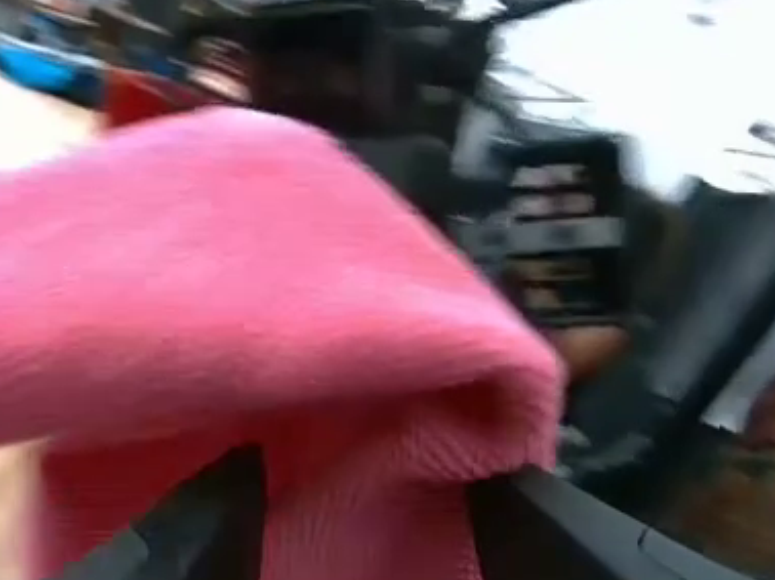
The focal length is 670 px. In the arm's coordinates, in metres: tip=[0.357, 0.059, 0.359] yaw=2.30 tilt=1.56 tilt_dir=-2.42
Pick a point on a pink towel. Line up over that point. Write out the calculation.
Pink towel: pixel (359, 562)
Spot straight below the gripper: below the picture
Gap right in the picture ≈ 0.002 m
Gap up in the picture ≈ -0.006 m (measured in the arm's xy plane; from this camera angle, the point appears above the landing spot)
Picture right, in the arm's axes = (cos(yaw), sin(yaw)) = (cos(2.30), sin(2.30)) = (-0.666, 0.746)
Picture up, in the arm's axes = (-sin(yaw), cos(yaw)) = (-0.746, -0.666)
Move = gap right × picture right + gap up × picture up = 0.002 × (-0.666, 0.746) + (-0.006) × (-0.746, -0.666) = (0.003, 0.005) m
New position = tip + move = (0.357, 0.059) + (0.003, 0.005) = (0.360, 0.064) m
Distance to move = √(0.003² + 0.005²) = 0.006 m
Lined up before the move (within 0.02 m)? 0.006 < 0.02, so yes
